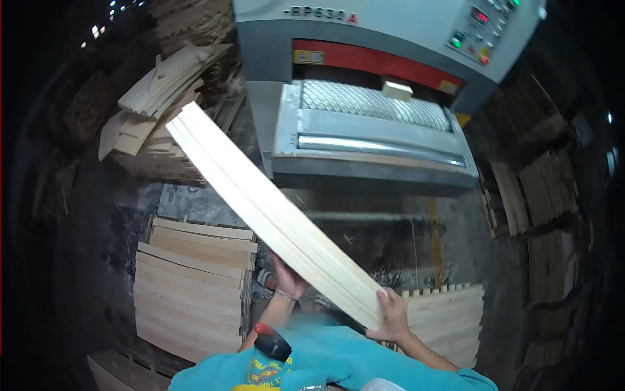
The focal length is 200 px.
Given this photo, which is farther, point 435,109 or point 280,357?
point 435,109

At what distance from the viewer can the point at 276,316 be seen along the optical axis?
0.395m

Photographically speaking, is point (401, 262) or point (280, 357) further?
point (401, 262)

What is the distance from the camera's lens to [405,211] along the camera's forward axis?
159.4cm

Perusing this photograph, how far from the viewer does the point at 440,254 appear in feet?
4.806

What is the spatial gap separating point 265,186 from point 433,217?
168.3 centimetres

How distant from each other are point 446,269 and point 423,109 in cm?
142.4

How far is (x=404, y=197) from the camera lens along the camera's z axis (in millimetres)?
1593

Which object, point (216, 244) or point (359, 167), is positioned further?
point (216, 244)

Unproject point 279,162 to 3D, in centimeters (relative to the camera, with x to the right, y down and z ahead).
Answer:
(-10.7, -10.8, 58.2)

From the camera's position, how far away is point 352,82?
71.2 centimetres

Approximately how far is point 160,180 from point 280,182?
4.054 feet

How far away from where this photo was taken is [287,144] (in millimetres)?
582

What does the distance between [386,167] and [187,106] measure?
0.631 m

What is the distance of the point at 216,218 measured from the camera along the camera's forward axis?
1447mm

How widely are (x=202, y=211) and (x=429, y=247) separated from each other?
1935mm

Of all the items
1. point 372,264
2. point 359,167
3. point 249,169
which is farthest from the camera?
point 372,264

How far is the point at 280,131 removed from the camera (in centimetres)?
59.6

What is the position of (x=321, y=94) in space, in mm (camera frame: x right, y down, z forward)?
(22, -381, 665)

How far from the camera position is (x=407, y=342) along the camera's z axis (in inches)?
13.76

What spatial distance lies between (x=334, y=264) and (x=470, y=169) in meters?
0.657

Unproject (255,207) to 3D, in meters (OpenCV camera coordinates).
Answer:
(-0.135, 0.019, 0.438)

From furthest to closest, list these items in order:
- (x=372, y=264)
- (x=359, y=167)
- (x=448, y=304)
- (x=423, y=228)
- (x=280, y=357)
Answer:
(x=423, y=228) → (x=372, y=264) → (x=448, y=304) → (x=359, y=167) → (x=280, y=357)
